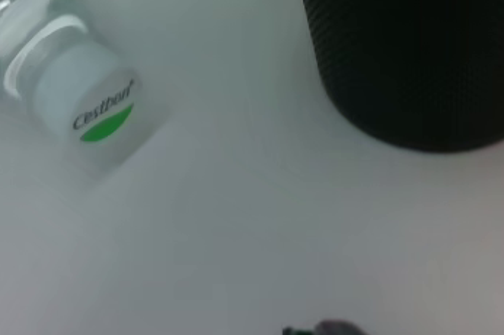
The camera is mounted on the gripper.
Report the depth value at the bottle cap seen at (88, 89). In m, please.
approximately 0.272 m
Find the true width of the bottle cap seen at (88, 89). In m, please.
approximately 0.031 m
